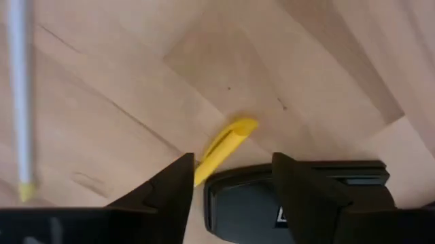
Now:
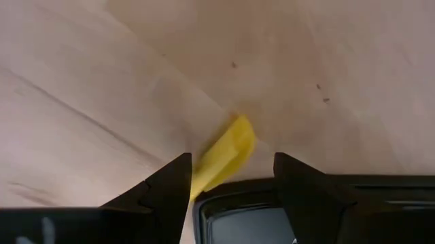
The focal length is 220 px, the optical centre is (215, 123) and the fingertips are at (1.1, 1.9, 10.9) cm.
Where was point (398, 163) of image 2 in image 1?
[341, 150]
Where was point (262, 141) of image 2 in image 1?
[248, 137]
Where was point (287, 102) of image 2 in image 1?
[261, 109]
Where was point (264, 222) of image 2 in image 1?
[253, 196]
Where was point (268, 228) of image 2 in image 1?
[256, 201]
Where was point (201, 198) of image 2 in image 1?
[210, 180]
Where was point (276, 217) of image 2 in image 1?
[262, 192]
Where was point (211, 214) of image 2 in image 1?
[216, 192]
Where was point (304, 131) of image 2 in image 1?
[274, 129]
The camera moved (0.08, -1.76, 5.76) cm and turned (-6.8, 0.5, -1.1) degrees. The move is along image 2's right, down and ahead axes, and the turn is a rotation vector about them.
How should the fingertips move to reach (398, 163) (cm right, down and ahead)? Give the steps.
Same point in image 1: (341, 150)
Lens distortion: small
Corrected for the turn = (341, 150) rotated by (6.8, -0.5, 1.1) degrees = (337, 126)
Shift in x = 337 - 398 = -61 px
Pixels from centre = 337 - 215 = 122 px
Depth = (focal length × move right - pixels from centre × move ahead) / shift = (220 × 0.08 - 122 × 5.76) / (-61) = (17.6 - 702.72) / (-61) = -685.12 / (-61) = 11.2 cm
Right of the camera = (x - centre x) × depth / focal length = (398 - 215) × 11.2 / 220 = 9.3 cm
Down from the camera = (y - centre y) × depth / focal length = (163 - 123) × 11.2 / 220 = 2.0 cm
Offset = (right, down, depth) - fingertips = (9.3, 2.0, 11.2) - (1.1, 1.9, 10.9) = (8.2, 0.1, 0.3) cm
Between the fingers? no
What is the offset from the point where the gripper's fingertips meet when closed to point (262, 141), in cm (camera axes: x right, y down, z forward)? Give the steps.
Same point in image 1: (248, 137)
Lens distortion: small
Corrected for the turn = (248, 137) rotated by (6.8, -0.5, 1.1) degrees = (246, 111)
Shift in y = 111 - 141 = -30 px
Pixels from centre = 111 - 123 = -12 px
Depth = (focal length × move down - pixels from centre × move ahead) / shift = (220 × (-1.76) - (-12) × 5.76) / (-30) = (-387.2 - (-69.12)) / (-30) = -318.08 / (-30) = 10.6 cm
Right of the camera = (x - centre x) × depth / focal length = (262 - 215) × 10.6 / 220 = 2.3 cm
Down from the camera = (y - centre y) × depth / focal length = (141 - 123) × 10.6 / 220 = 0.9 cm
Offset = (right, down, depth) - fingertips = (2.3, 0.9, 10.6) - (1.1, 1.9, 10.9) = (1.2, -1.0, -0.3) cm
Between the fingers? maybe
